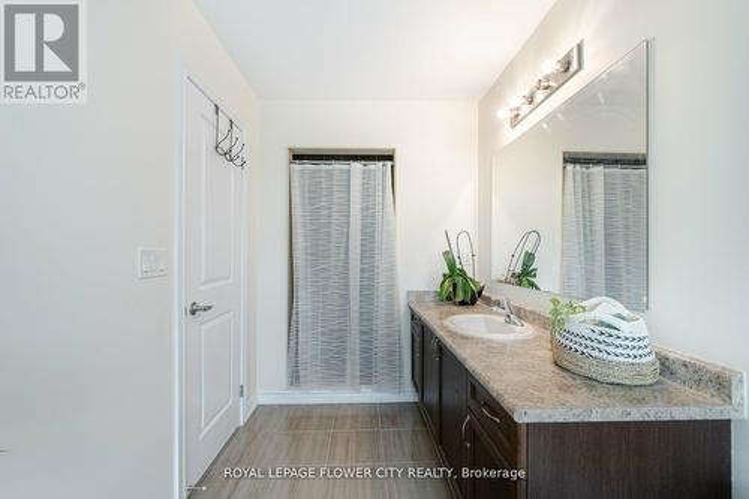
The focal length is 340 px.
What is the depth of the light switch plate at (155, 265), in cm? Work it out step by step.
Endpoints: (152, 247), (152, 278)
Actual span: about 12.4 cm
Span in pixels = 278 - 247 = 31 px
Depth = focal length * actual span / span in pixels = 340 * 12.4 / 31 = 136.0 cm
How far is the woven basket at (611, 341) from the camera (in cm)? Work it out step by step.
Endpoints: (551, 350), (655, 350)
Actual span: about 31.4 cm
Span in pixels = 655 - 551 = 104 px
Depth = focal length * actual span / span in pixels = 340 * 31.4 / 104 = 102.7 cm
